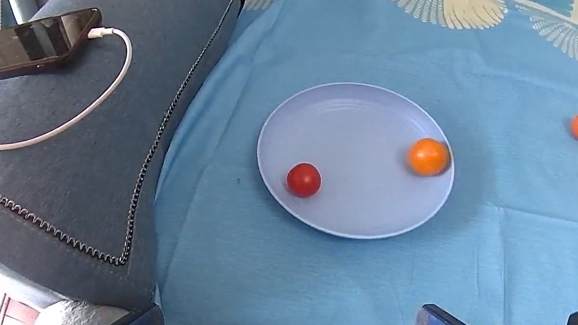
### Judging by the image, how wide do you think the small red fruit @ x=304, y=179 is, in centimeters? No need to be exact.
~3cm

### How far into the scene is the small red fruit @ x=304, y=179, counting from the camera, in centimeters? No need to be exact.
~35cm

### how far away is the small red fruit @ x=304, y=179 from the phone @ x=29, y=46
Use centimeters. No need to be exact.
~29cm

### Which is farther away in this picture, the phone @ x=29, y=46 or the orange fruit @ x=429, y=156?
the orange fruit

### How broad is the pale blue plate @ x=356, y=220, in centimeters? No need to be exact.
~19cm

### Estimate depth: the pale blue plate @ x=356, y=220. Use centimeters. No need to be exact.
~35cm

